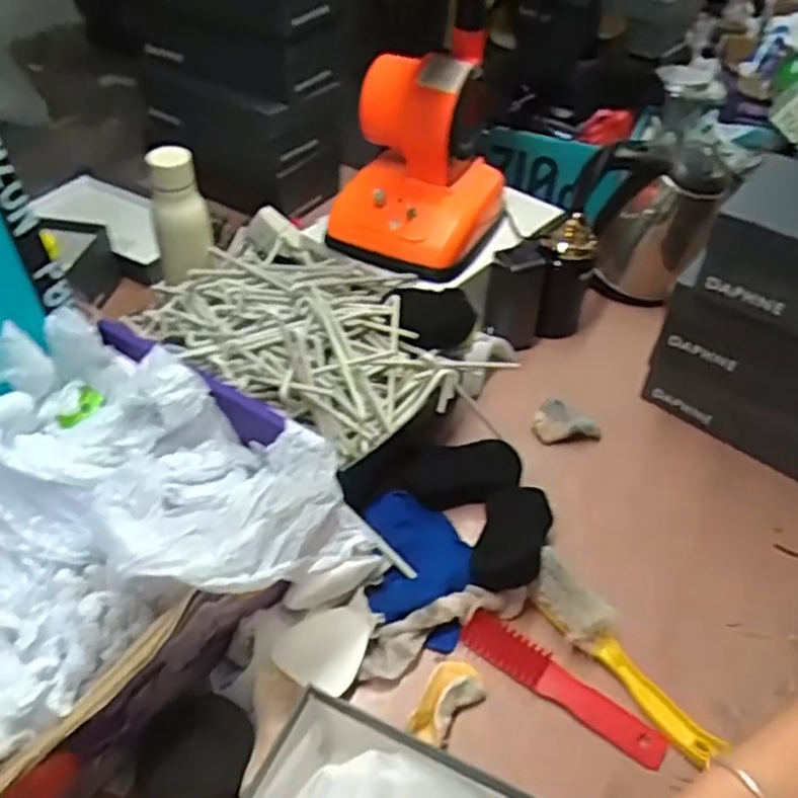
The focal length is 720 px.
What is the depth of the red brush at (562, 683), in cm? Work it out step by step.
Opposite edges: (468, 621), (662, 760)
Actual span parallel to the image plane ~ 20.9 cm
Span in pixels = sqrt((662 - 468)**2 + (760 - 621)**2) = 239 px
Depth = focal length * actual span / span in pixels = 720 * 20.9 / 239 = 63.0 cm
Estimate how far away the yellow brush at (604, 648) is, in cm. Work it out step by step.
Opposite edges: (540, 571), (720, 755)
Actual span parallel to the image plane ~ 23.0 cm
Span in pixels = sqrt((720 - 540)**2 + (755 - 571)**2) = 257 px
Depth = focal length * actual span / span in pixels = 720 * 23.0 / 257 = 64.4 cm
